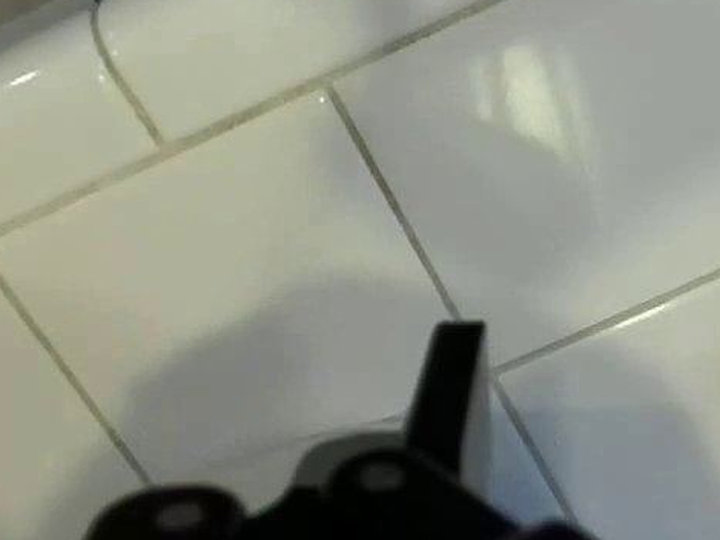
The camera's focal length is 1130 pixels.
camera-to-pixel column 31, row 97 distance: 33.2 centimeters
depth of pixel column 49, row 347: 36.6 centimeters
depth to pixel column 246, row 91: 32.5 centimeters
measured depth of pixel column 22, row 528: 39.5 centimeters
